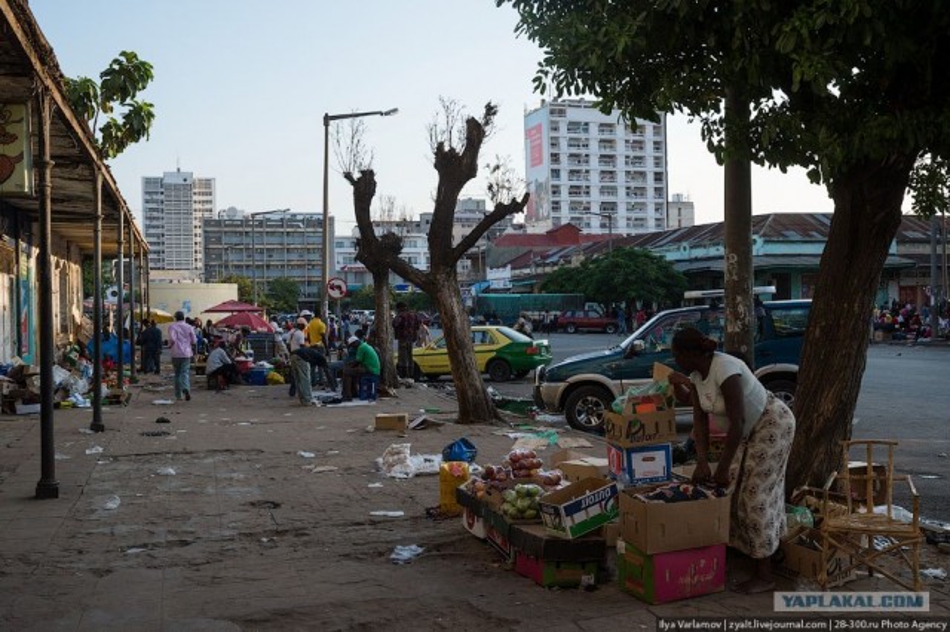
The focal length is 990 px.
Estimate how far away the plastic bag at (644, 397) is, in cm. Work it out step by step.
Edge pixels: (611, 405), (670, 398)
Real size ≈ 39.3 cm
Size in the image = √((670 - 611)² + (405 - 398)²) = 59 px
Distance from the camera = focal length · real size / size in the image = 990 · 39.3 / 59 = 659.4 cm
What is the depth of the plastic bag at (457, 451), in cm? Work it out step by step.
Edge pixels: (441, 452), (477, 452)
Real size ≈ 36.1 cm
Size in the image = 477 - 441 = 36 px
Distance from the camera = focal length · real size / size in the image = 990 · 36.1 / 36 = 992.8 cm
